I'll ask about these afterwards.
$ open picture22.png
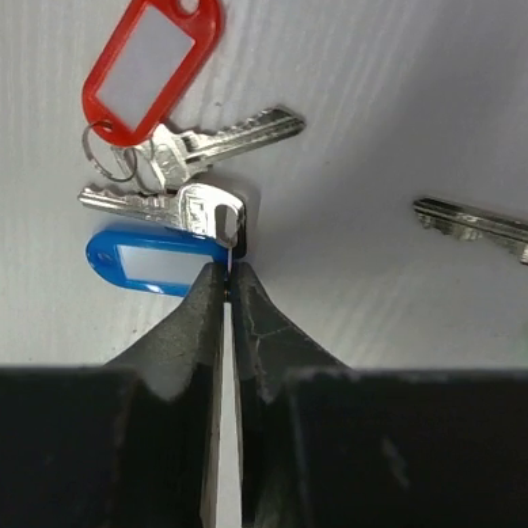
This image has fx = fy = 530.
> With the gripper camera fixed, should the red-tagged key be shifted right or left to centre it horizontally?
Right
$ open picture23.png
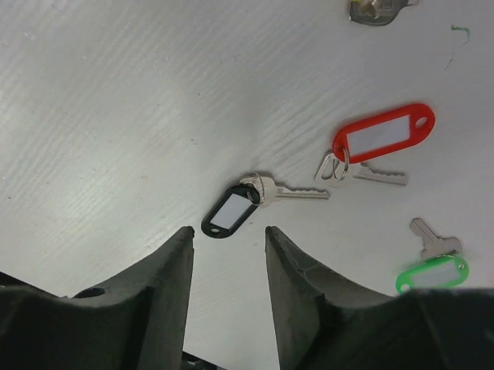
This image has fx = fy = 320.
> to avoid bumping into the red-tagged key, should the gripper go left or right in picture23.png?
Left
